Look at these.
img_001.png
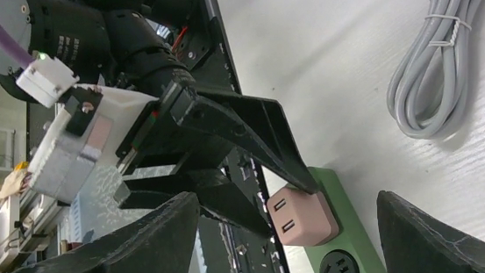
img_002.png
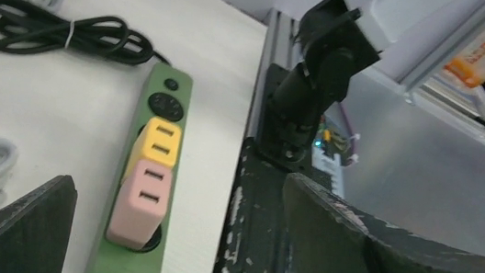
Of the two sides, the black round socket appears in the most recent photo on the left.
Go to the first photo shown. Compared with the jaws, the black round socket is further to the right in the image.
